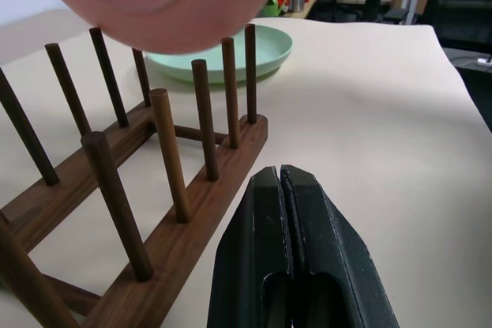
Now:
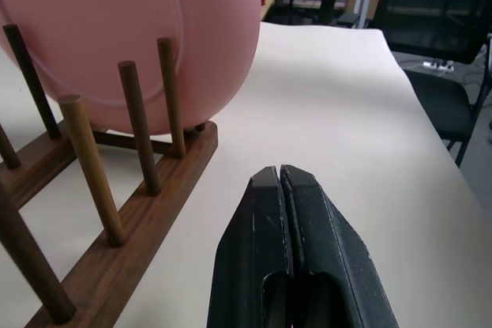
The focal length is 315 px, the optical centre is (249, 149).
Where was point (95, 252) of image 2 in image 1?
[165, 226]
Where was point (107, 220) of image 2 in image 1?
[177, 197]
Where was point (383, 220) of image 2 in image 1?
[429, 215]
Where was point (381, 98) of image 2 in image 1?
[430, 96]
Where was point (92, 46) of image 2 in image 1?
[161, 46]
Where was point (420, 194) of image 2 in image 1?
[468, 191]
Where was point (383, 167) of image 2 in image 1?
[430, 164]
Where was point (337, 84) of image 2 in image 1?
[384, 82]
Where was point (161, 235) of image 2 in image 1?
[219, 216]
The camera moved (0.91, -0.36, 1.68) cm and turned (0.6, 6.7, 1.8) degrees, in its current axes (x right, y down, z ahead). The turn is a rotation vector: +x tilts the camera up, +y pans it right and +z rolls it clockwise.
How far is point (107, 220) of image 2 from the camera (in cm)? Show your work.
Same point in image 1: (177, 197)
Lens distortion: small
With the camera's turn undone = (177, 197) rotated by (-0.6, -6.7, -1.8) degrees = (139, 205)
Parallax in x = 139 - 107 = 32 px
Pixels from centre = 139 - 249 = -110 px
Depth = (focal length * move right - pixels from centre * move ahead) / parallax = (315 * 0.91 - (-110) * 1.68) / 32 = (286.65 - (-184.8)) / 32 = 471.45 / 32 = 14.7 cm
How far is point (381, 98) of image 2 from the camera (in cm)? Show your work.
Same point in image 1: (430, 96)
Lens distortion: small
With the camera's turn undone = (430, 96) rotated by (-0.6, -6.7, -1.8) degrees = (382, 98)
Parallax in x = 382 - 381 = 1 px, too small to triangulate
Depth ~ 34.3 cm
